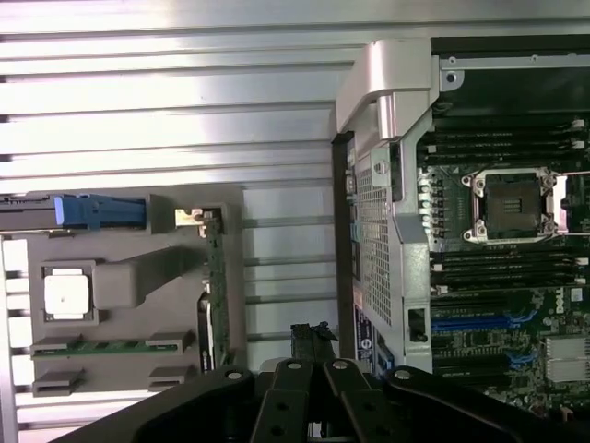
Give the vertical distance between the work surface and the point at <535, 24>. Its height is 0 millimeters.
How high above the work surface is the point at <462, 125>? Its height is 19 millimeters.
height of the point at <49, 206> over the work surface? Its height is 157 millimeters.
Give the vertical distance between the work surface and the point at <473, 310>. Its height is 18 millimeters.
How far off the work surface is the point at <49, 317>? It's 22 millimeters up.
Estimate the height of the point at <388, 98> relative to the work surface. Its height is 161 millimeters.
